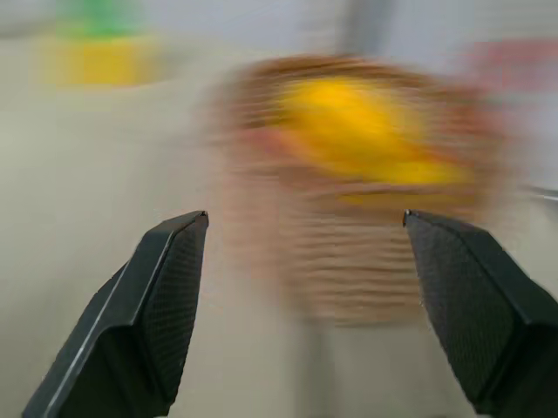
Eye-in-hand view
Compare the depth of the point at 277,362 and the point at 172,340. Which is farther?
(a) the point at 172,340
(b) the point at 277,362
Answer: (b)
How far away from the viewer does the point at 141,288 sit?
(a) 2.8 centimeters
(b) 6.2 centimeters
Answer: (b)
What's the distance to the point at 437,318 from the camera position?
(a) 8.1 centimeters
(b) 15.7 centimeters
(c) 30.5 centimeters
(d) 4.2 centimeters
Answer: (a)
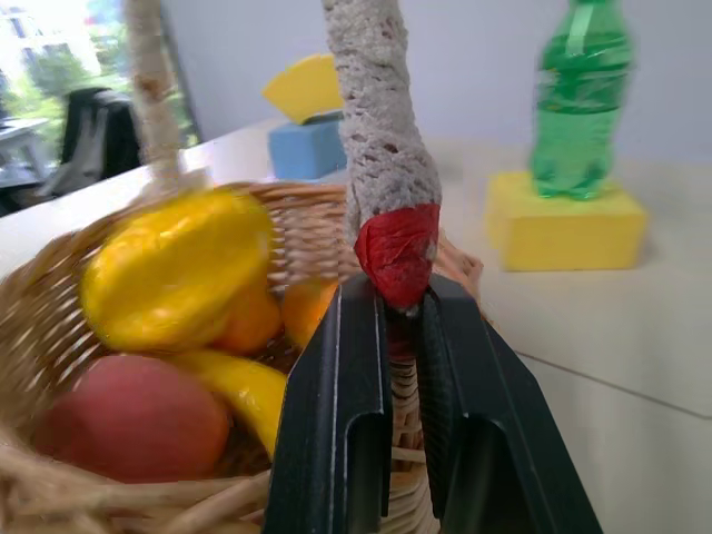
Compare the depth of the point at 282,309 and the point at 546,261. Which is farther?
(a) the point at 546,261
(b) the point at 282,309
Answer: (a)
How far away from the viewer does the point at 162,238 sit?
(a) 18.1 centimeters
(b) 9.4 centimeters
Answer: (a)
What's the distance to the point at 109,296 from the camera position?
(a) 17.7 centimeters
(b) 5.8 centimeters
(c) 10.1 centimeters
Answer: (a)
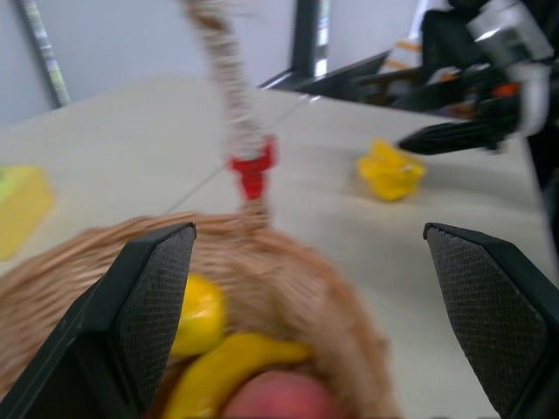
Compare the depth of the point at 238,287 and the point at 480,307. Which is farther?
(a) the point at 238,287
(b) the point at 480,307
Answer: (a)
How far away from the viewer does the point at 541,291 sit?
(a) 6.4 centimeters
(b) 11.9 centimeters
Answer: (a)
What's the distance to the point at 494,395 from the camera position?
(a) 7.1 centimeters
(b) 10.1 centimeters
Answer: (a)
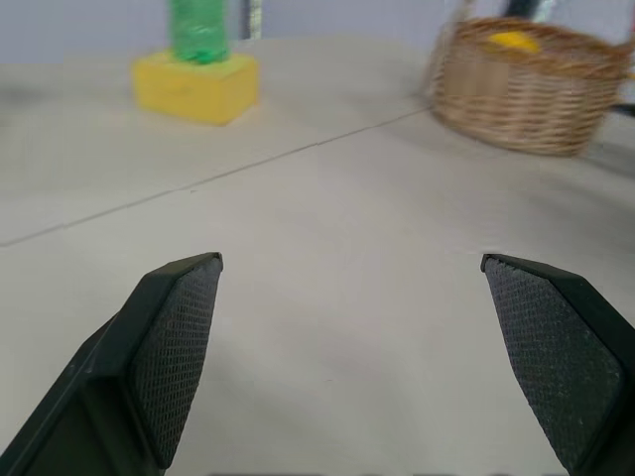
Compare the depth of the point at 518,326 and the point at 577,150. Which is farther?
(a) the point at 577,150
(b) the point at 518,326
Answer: (a)
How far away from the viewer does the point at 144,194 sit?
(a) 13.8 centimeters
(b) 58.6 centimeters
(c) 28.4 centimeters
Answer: (c)
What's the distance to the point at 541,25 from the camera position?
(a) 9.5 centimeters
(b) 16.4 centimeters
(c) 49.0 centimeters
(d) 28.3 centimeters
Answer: (c)
